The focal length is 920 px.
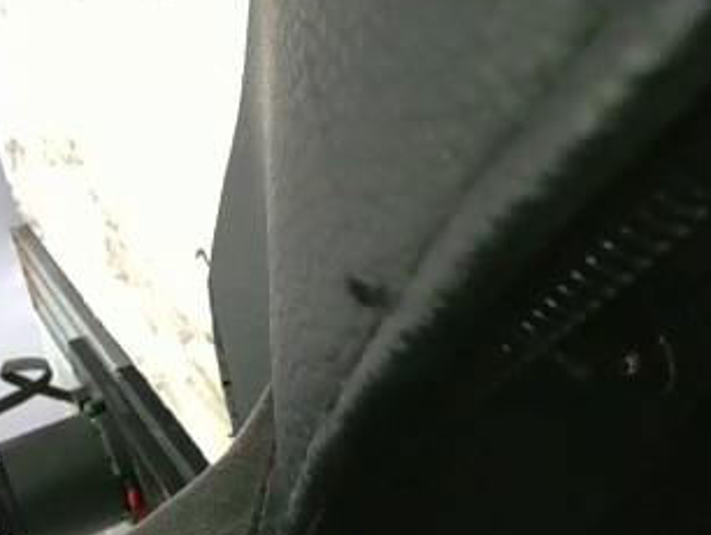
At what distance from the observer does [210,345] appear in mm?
278

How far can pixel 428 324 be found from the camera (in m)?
0.062

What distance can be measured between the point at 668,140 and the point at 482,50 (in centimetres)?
1.3

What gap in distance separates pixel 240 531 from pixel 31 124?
0.414 metres

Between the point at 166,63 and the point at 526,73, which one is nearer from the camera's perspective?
the point at 526,73

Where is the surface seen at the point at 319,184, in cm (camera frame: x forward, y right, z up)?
(7.8, -0.3, 0.7)

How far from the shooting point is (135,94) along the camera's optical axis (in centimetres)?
26.2

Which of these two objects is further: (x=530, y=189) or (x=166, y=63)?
(x=166, y=63)

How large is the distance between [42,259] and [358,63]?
0.569m

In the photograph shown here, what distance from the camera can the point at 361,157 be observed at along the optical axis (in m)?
0.070

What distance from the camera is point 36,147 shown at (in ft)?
1.559

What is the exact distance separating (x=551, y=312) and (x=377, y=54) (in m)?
0.023

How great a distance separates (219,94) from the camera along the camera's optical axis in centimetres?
19.9

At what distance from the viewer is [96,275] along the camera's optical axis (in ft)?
1.409

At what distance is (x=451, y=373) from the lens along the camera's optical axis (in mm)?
65

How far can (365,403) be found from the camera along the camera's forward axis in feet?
0.229

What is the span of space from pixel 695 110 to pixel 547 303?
1.6cm

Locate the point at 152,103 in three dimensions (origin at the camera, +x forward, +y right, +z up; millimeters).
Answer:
(249, -55, 44)

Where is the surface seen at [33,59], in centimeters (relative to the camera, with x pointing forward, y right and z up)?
(39.8, -14.0, 9.0)

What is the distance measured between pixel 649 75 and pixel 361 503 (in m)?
0.045
